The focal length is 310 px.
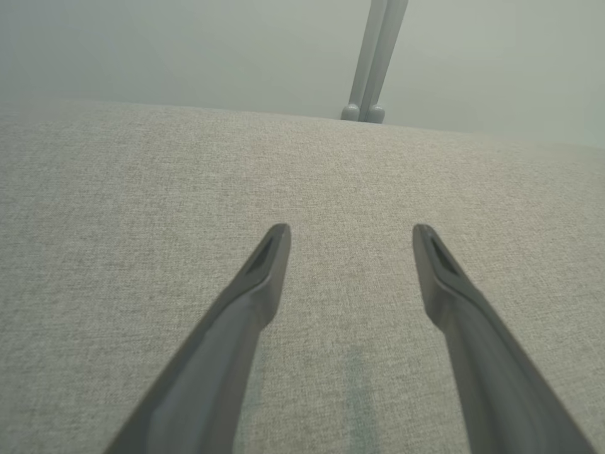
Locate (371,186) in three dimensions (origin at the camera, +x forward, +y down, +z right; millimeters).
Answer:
(240, -32, 55)

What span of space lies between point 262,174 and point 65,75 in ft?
1.65

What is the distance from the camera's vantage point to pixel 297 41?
543 millimetres

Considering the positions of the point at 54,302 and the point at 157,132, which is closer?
the point at 54,302

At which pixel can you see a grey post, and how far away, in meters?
(374,63), 0.588 meters

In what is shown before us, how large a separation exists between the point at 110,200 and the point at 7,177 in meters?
0.07

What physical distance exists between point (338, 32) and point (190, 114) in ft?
1.30

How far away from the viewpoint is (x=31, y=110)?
25.5 centimetres

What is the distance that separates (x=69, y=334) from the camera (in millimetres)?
145

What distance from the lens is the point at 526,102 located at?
702 millimetres

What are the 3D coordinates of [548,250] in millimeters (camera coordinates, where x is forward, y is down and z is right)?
(217, 19, 192)

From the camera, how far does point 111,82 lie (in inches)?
21.56

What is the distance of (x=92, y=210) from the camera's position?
0.630 feet

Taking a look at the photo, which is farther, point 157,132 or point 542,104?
point 542,104

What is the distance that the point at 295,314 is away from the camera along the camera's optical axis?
0.16 m

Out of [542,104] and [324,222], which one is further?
[542,104]

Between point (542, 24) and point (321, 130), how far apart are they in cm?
65.0

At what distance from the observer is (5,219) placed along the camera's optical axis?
18.2 cm
